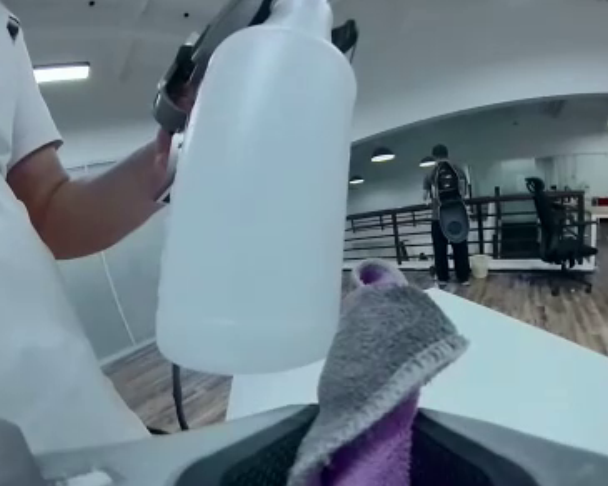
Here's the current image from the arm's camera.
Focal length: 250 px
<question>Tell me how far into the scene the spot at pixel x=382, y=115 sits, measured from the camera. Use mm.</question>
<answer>3277</answer>
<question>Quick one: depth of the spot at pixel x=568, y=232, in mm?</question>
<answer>1851</answer>
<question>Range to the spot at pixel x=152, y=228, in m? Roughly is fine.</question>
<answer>3.36</answer>
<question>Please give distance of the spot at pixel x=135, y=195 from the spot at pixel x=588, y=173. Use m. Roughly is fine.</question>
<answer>5.89</answer>
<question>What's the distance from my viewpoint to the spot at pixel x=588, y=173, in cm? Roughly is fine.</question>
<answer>275</answer>
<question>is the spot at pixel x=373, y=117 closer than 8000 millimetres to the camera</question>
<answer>yes</answer>
